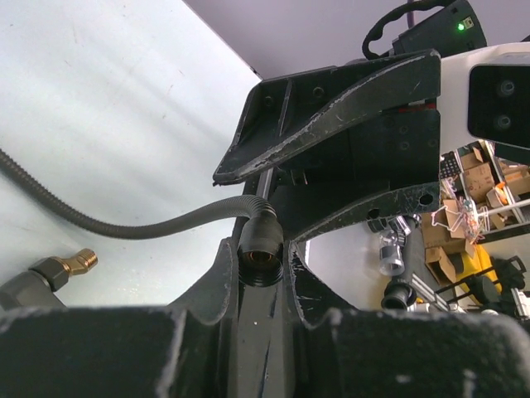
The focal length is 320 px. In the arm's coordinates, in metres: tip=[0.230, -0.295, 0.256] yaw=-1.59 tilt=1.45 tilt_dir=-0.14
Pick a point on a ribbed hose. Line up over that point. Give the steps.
Ribbed hose: pixel (249, 206)
Where the gripper would land: (263, 240)
Offset right in the picture ≈ -0.001 m
Offset up in the picture ≈ 0.020 m
Picture right, in the arm's axes = (cos(yaw), sin(yaw)) = (cos(-1.59), sin(-1.59)) = (-0.019, -1.000)
Picture up, in the arm's axes = (-sin(yaw), cos(yaw)) = (1.000, -0.019)
Move = offset right × picture right + offset up × picture up = -0.001 × (-0.019, -1.000) + 0.020 × (1.000, -0.019) = (0.020, 0.001) m
Target = tip + move = (0.230, -0.295) + (0.020, 0.001) = (0.250, -0.294) m
Length of the move = √(0.020² + 0.001²) = 0.02002 m
Lined up before moving (within 0.02 m)? 0.02002 ≥ 0.02, so no
